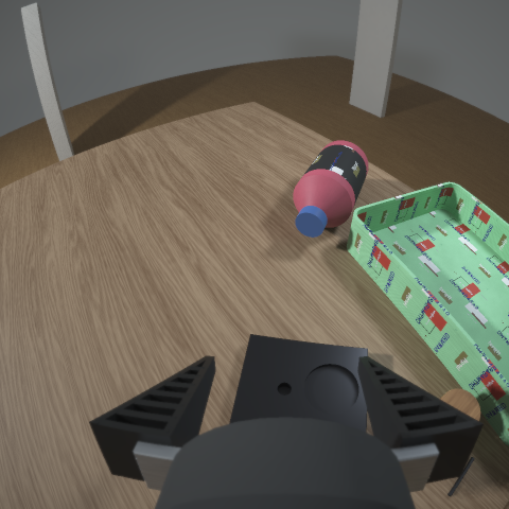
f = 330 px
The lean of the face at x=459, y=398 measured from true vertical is 90 deg.
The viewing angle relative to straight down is 45 deg.
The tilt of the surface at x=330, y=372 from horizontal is 0 deg.
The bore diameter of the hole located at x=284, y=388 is 0.010 m.
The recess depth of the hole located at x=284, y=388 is 0.008 m.
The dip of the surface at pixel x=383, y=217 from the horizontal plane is 90 deg.
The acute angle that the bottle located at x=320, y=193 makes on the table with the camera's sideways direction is 64 deg.
